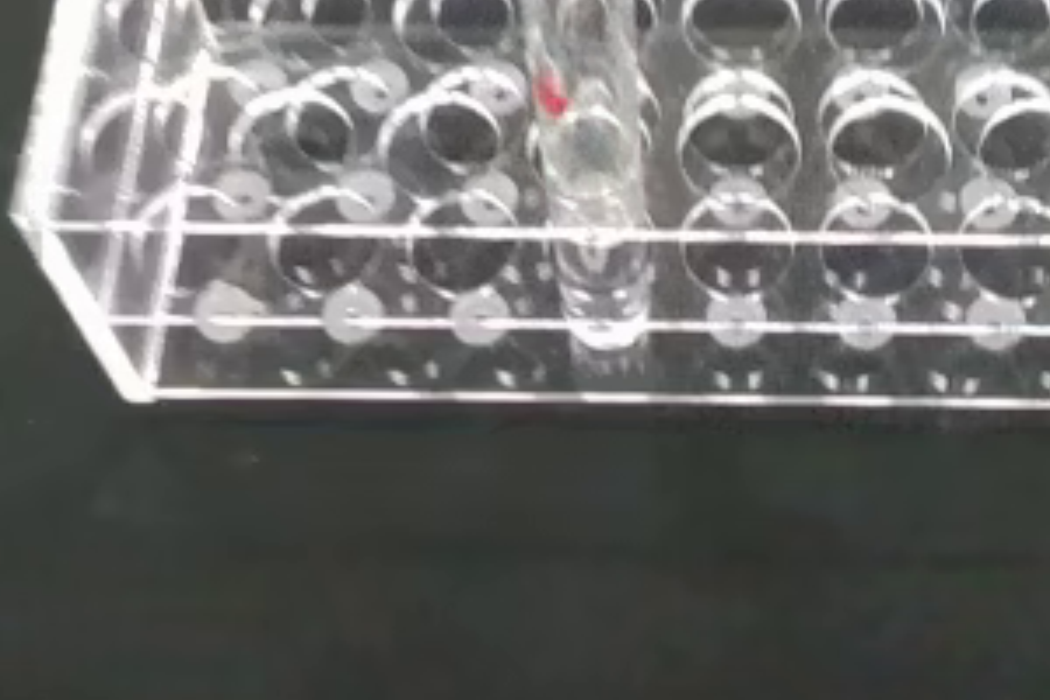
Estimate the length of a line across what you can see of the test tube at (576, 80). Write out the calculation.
Physical size ≈ 1.6 cm
Edges: (530, 83), (638, 78)
Size in pixels = sqrt((638 - 530)^2 + (83 - 78)^2) = 108 px
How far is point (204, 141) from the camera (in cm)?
39.5
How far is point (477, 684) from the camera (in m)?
0.366
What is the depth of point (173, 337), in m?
0.397
